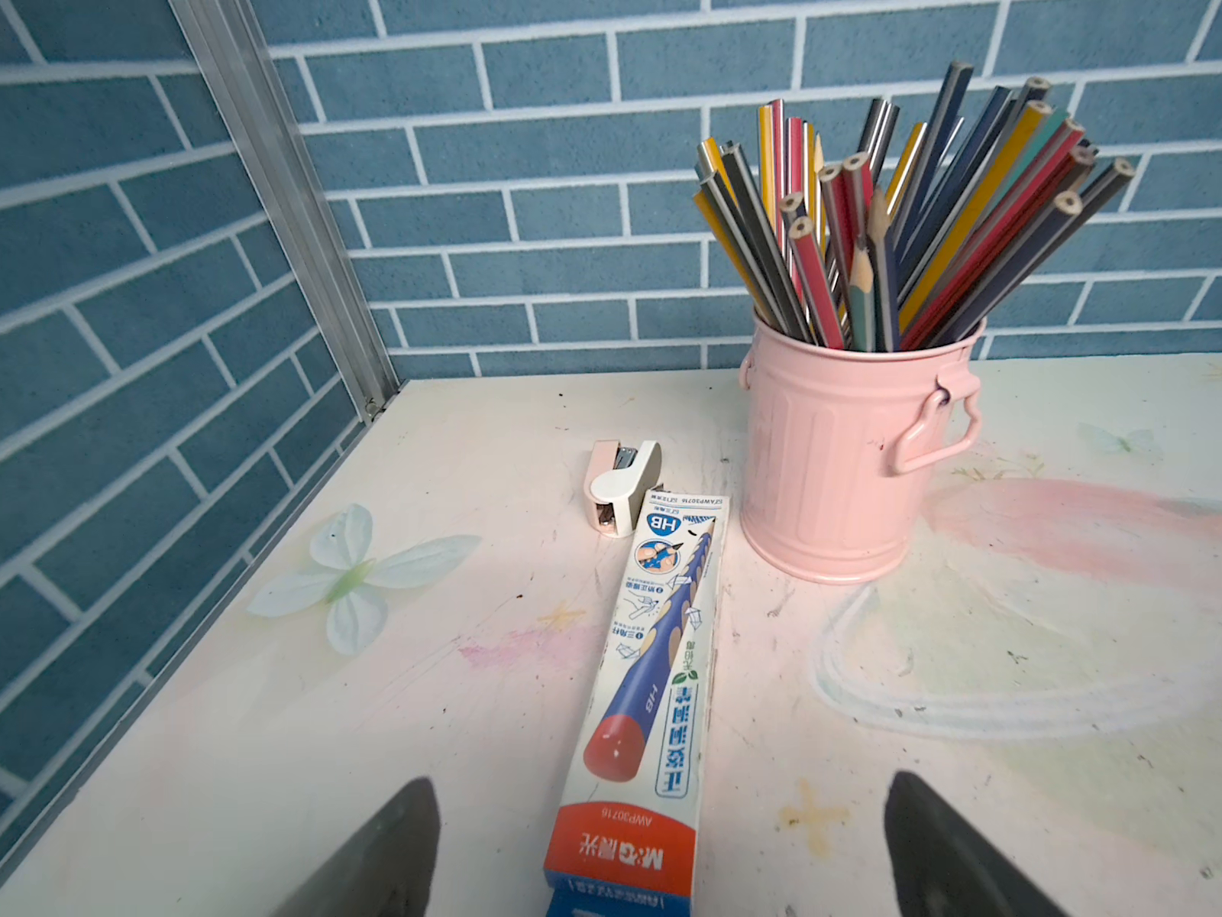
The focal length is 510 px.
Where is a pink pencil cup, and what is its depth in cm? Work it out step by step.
Position in the image: (848, 415)
Endpoints: (748, 452), (950, 456)
Apparent size = √((950 − 748)² + (456 − 452)²) = 202 px
True size ≈ 8.4 cm
Distance = focal length × true size / apparent size = 510 × 8.4 / 202 = 21.2 cm
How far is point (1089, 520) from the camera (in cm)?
27.8
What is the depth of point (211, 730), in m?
0.221
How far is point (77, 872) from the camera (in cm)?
18.2
